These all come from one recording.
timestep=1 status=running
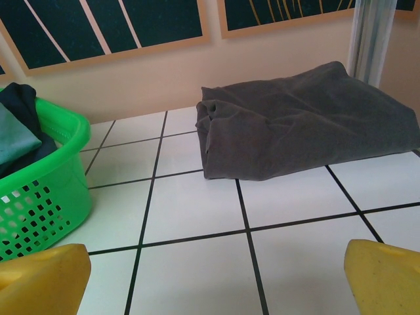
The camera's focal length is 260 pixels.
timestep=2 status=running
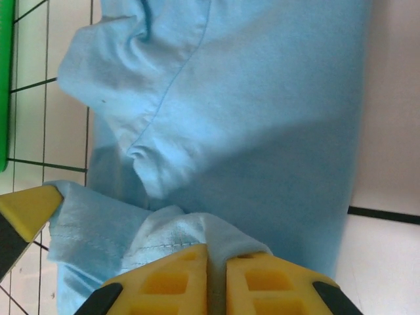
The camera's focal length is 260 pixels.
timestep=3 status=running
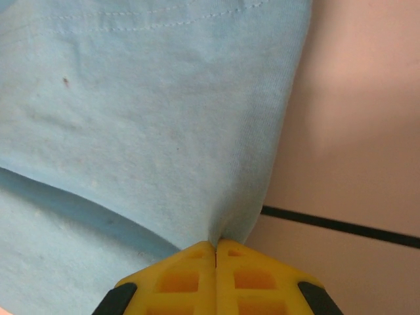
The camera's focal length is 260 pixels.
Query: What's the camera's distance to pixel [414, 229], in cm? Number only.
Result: 8.6
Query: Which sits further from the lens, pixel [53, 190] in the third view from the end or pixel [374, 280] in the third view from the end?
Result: pixel [53, 190] in the third view from the end
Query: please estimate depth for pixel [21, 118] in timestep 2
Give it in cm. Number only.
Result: 35.7
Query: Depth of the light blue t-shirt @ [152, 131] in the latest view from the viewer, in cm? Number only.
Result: 12.7
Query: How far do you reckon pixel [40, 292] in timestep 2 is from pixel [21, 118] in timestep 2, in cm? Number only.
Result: 23.1
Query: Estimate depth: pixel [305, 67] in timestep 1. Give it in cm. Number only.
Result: 46.5
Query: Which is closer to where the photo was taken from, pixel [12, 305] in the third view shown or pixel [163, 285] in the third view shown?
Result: pixel [163, 285] in the third view shown
